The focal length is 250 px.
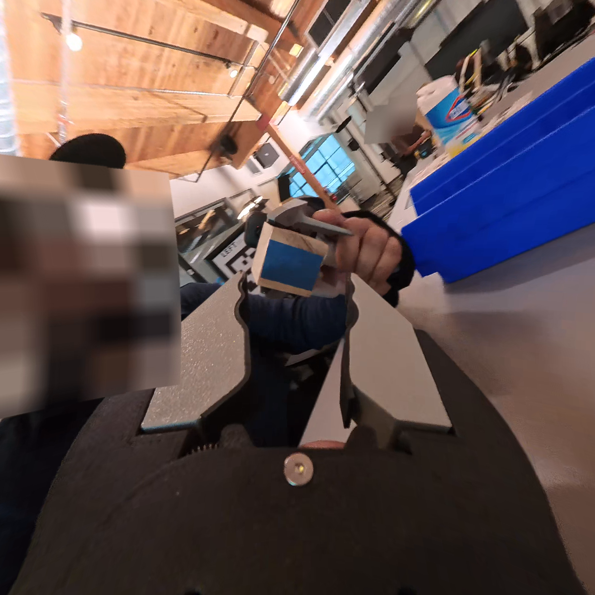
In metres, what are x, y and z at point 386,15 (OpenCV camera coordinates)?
(1.523, -4.840, 4.282)

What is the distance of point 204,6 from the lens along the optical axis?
7.933 ft

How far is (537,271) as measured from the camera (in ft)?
0.802

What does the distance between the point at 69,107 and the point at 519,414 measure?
3.754 m

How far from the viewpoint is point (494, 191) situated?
0.814 ft

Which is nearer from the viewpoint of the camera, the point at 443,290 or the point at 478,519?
the point at 478,519

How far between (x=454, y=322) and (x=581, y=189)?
0.160 m

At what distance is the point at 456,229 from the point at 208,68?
4.673 metres

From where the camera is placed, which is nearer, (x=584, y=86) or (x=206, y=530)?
(x=206, y=530)

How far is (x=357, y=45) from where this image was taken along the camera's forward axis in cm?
451.5

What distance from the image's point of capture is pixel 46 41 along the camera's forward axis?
6.642ft

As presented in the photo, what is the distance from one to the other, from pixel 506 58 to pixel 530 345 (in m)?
5.843

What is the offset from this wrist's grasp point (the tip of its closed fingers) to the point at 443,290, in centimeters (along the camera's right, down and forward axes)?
(19.1, 0.5, 17.3)

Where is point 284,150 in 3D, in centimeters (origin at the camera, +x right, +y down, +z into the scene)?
(-24.7, -289.2, 492.0)

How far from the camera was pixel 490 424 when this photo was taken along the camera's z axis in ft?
0.203

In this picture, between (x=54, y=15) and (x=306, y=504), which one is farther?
(x=54, y=15)

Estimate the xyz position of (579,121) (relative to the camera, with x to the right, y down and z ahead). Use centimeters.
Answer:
(22.8, -14.2, 20.2)

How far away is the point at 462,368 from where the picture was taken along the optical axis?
0.218 meters

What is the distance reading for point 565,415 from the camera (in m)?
0.146

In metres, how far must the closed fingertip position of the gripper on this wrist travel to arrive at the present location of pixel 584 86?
0.474

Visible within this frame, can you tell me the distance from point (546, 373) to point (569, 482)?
0.069 metres

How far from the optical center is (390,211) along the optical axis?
15.898 ft

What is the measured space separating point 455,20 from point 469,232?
7679mm

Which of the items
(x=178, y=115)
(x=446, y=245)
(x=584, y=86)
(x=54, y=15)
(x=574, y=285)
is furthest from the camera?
(x=178, y=115)

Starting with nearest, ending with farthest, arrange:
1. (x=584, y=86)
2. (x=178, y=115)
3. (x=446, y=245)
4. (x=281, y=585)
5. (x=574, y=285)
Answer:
(x=281, y=585), (x=574, y=285), (x=446, y=245), (x=584, y=86), (x=178, y=115)

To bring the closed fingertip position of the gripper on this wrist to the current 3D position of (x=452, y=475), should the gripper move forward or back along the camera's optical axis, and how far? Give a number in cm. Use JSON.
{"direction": "back", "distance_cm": 10.0}

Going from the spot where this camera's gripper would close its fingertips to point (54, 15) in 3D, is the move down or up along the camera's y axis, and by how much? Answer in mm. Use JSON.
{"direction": "up", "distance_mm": 2104}
